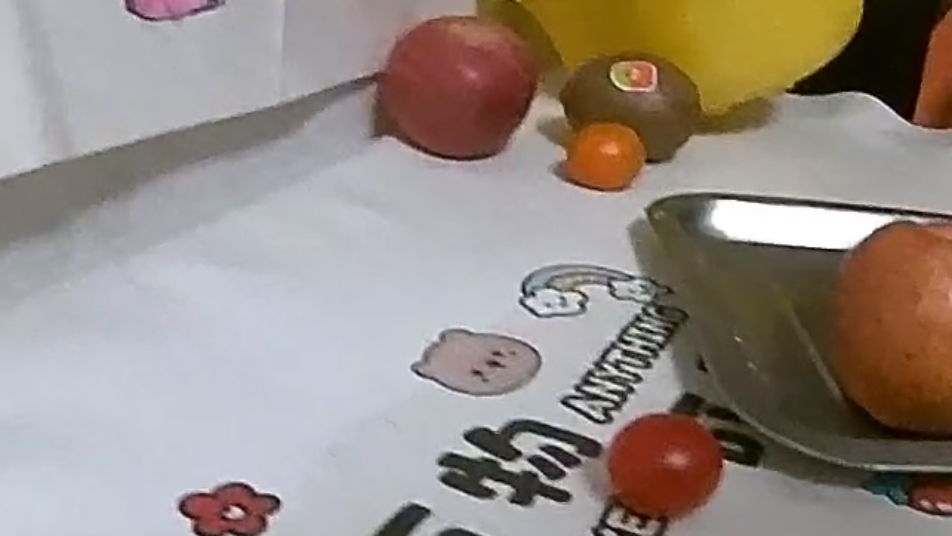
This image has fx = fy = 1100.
Would the steel tray @ (749, 267) be cut away before the middle if you cropped the photo bit by bit from its left side? no
To slide the small red tomato @ (659, 459) to the nearest side edge of the photo, which way should it move, left or right? right
Does the left half of the photo contain less or more of the small red tomato @ (659, 459) than the right half? less
